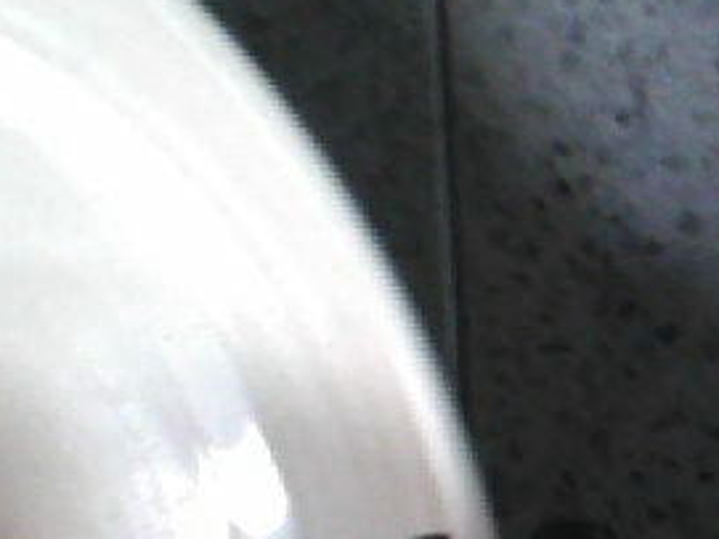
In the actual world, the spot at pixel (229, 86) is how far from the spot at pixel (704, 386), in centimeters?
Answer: 6 centimeters
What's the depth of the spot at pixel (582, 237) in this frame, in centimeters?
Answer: 14 centimeters
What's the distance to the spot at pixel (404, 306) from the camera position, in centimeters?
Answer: 14 centimeters
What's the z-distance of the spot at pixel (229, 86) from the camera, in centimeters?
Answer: 14 centimeters
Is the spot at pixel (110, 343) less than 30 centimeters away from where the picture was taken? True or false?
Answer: True
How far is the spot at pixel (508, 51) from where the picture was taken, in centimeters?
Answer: 14 centimeters
